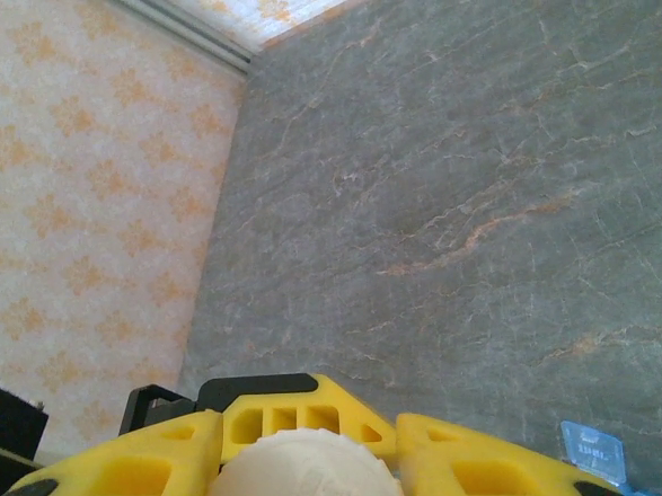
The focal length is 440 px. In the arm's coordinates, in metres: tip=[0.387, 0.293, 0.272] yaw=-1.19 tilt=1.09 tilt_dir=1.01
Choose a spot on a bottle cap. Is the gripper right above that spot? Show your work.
Bottle cap: pixel (309, 490)
Spot straight below the gripper: (645, 425)
Offset right in the picture ≈ 0.014 m, after correcting for the viewing angle (in raw pixels, the point is left of the landing spot)
Offset up in the picture ≈ -0.009 m
Picture right, in the arm's axes = (cos(yaw), sin(yaw)) = (cos(-1.19), sin(-1.19)) = (0.372, -0.928)
Picture up, in the arm's axes = (-sin(yaw), cos(yaw)) = (0.928, 0.372)
Move = offset right × picture right + offset up × picture up = 0.014 × (0.372, -0.928) + (-0.009) × (0.928, 0.372) = (-0.003, -0.016) m
Goal = tip + move = (0.387, 0.293) + (-0.003, -0.016) = (0.384, 0.277) m
Distance to move = √((-0.003)² + (-0.016)²) = 0.016 m
Lined up (within 0.02 m)? 0.016 < 0.02, so yes
